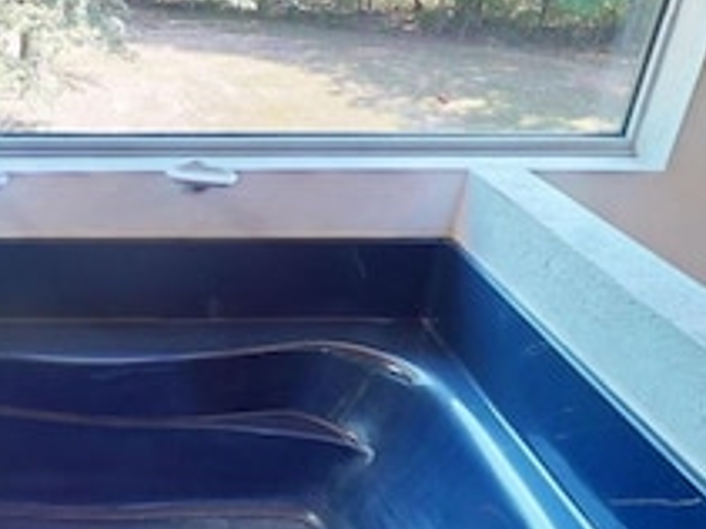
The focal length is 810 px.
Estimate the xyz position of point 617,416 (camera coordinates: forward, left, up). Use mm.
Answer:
(1387, -364, -235)

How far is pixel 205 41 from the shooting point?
5.68 ft

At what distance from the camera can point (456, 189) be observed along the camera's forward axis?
74.9 inches

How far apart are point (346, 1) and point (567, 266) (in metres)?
0.70

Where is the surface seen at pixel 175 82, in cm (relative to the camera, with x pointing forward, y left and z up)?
(174, 39, 39)

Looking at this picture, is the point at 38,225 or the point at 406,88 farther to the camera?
the point at 406,88

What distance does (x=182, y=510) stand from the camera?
1767mm

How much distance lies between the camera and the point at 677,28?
77.7 inches

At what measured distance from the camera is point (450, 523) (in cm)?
157

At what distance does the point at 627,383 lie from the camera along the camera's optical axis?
1.40 meters

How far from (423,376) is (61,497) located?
822mm

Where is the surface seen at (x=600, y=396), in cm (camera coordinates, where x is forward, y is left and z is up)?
(143, -35, -21)

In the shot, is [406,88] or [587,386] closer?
[587,386]

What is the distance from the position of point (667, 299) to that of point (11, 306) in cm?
122

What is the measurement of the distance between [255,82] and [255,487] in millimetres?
900

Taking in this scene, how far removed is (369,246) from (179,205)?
1.42 feet

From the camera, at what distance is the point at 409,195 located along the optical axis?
6.17 feet

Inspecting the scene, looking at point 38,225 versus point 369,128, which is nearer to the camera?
point 38,225

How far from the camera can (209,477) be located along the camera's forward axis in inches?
70.6

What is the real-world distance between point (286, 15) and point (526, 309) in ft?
2.49

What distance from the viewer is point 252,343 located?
182cm
